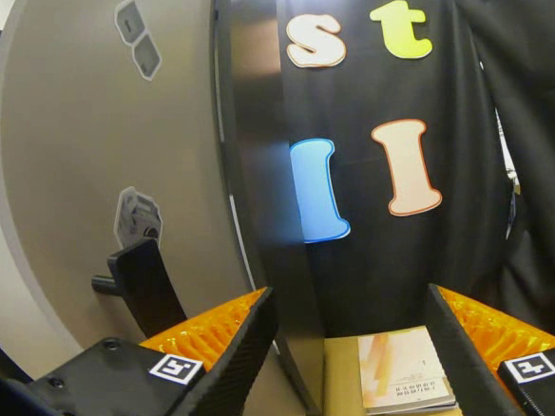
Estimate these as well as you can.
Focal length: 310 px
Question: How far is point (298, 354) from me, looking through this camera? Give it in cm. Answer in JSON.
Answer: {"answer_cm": 40.8}

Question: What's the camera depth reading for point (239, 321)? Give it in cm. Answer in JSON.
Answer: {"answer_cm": 12.3}

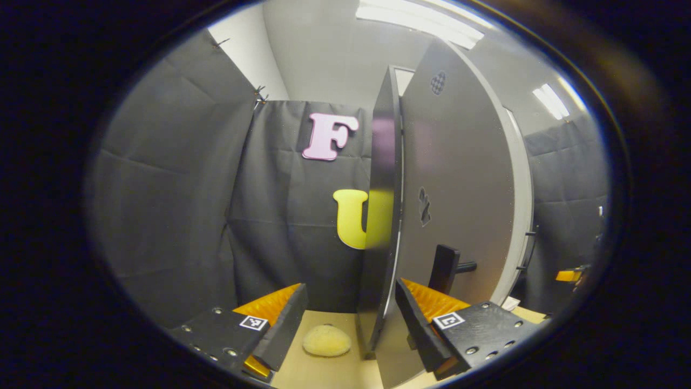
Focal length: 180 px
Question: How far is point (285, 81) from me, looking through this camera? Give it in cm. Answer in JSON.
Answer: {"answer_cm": 202.5}

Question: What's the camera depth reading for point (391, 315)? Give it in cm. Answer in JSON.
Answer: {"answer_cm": 28.8}

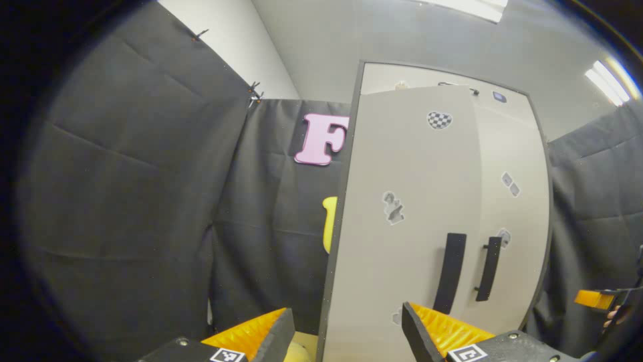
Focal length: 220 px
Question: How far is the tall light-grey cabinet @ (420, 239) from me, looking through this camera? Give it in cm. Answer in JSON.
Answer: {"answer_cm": 35.6}

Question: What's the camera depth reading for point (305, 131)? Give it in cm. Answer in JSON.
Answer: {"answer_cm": 116.7}

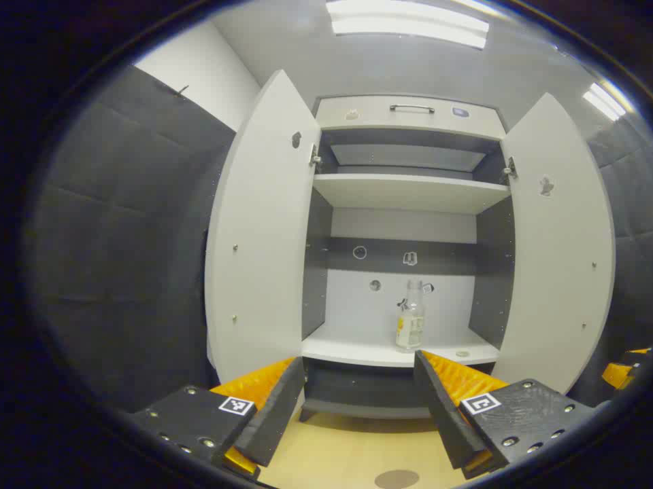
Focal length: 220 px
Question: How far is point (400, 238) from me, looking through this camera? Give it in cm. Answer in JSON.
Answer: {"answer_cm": 68.4}

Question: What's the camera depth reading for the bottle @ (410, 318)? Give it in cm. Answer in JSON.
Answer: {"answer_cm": 45.3}

